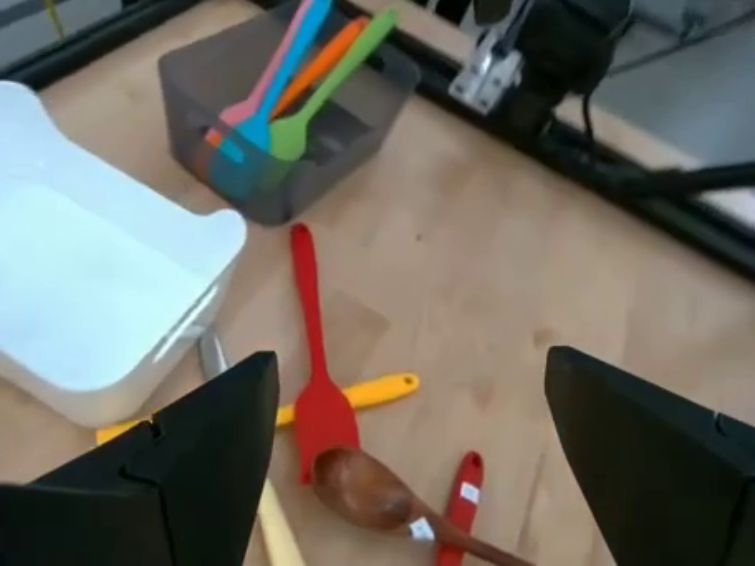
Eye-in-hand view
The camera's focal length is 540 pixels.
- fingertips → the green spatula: 37 cm
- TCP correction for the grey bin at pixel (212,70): 13 cm to the left / 6 cm up
